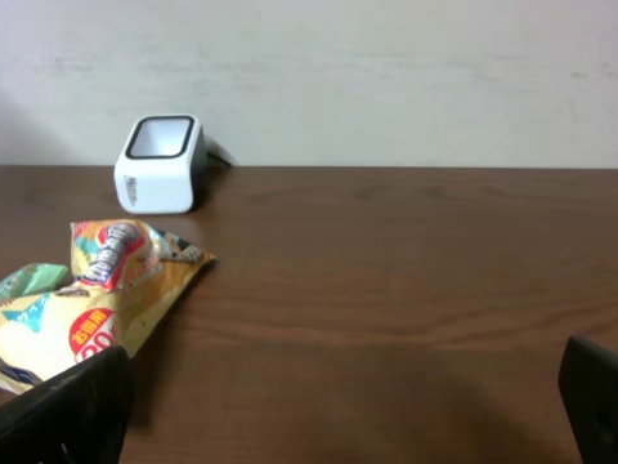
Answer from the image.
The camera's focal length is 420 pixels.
What's nearer the fingertips, the green packet or the yellowish wrapper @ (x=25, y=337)?
Answer: yellowish wrapper
